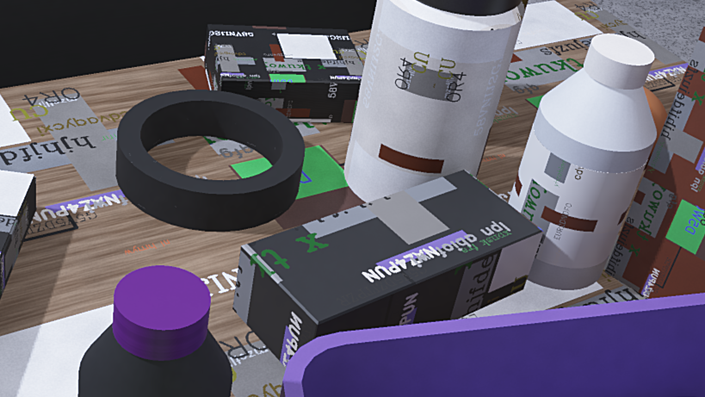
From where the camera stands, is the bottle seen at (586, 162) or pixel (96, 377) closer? Pixel (96, 377).
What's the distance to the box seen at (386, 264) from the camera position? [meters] That's 0.472 metres.
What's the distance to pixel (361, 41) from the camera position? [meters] Depth: 0.730 metres.
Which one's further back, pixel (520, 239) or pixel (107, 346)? Pixel (520, 239) is further.
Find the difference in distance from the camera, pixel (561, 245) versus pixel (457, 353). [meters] Around 0.110 metres, I think.
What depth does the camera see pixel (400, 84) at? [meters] About 0.520 metres from the camera.
